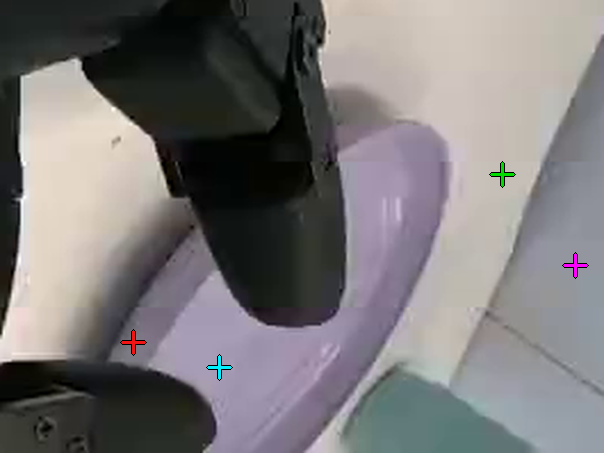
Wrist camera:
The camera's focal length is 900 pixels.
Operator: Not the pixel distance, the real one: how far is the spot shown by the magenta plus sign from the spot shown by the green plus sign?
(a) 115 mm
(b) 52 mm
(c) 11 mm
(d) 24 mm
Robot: a
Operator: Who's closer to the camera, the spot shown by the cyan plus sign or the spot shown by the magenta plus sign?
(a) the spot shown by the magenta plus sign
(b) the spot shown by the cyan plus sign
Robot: b
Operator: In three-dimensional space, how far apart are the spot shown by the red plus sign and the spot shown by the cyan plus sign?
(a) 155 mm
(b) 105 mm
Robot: b
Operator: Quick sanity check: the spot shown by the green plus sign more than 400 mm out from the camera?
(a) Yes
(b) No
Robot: a
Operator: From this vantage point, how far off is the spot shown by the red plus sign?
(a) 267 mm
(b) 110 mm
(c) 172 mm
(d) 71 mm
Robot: a
